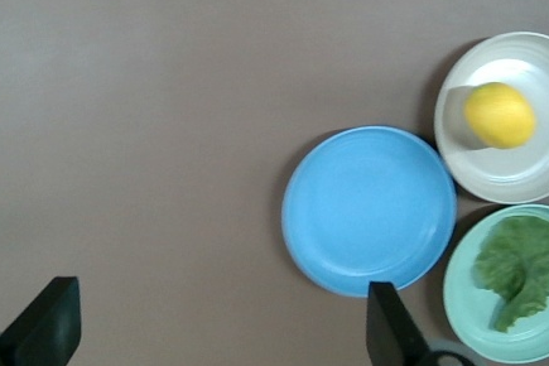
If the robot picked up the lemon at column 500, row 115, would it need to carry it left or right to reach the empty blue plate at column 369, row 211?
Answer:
left
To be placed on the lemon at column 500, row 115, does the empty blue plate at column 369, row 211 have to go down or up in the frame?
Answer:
up
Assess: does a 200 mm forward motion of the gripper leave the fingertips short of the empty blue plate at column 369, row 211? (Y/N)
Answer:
Y.
